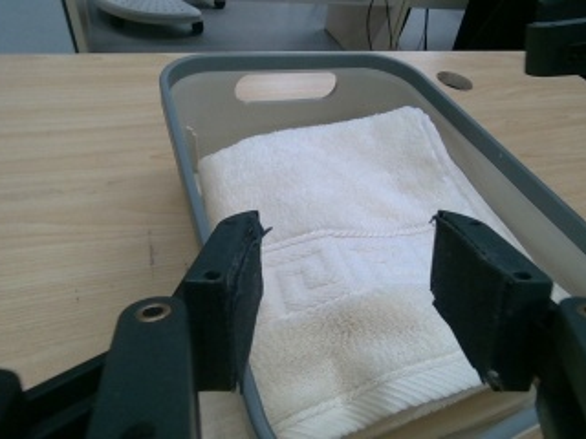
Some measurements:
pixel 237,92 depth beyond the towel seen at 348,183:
0.079 metres
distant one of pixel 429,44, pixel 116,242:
Pixel 429,44
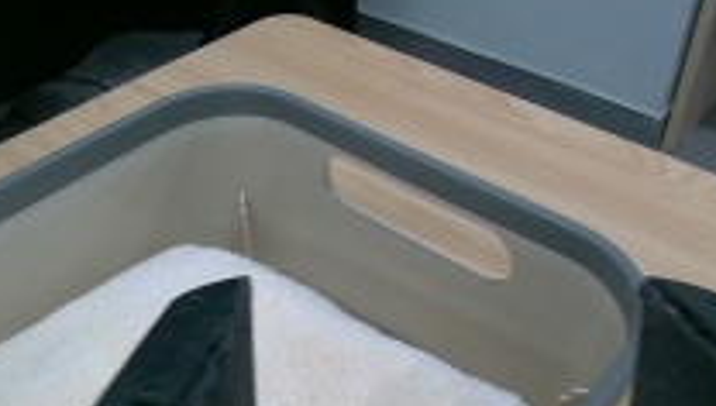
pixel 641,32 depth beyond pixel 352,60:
0.852 metres
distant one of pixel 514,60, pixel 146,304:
Pixel 514,60
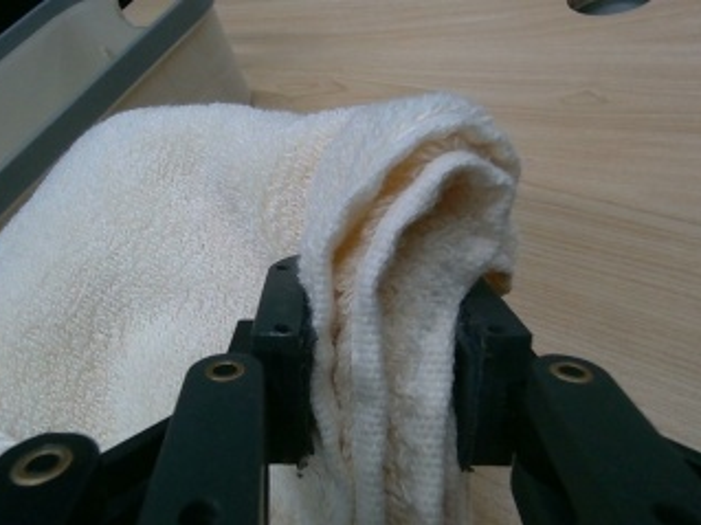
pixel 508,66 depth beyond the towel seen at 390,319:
0.197 metres
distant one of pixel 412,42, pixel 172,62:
Pixel 412,42
